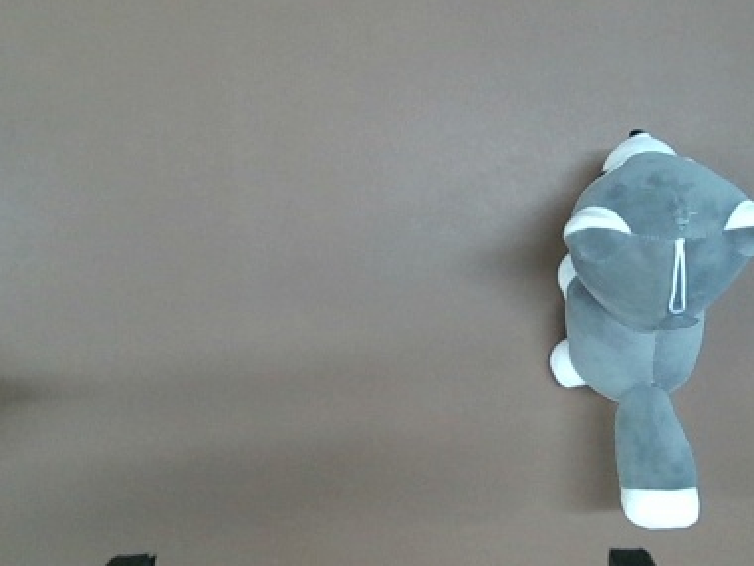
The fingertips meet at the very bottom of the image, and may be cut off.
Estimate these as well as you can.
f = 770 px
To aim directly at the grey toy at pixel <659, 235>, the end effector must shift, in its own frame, up.
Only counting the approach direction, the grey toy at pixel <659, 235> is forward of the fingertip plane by 31.3 centimetres.
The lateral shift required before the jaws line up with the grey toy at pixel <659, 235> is 15.2 centimetres to the right.
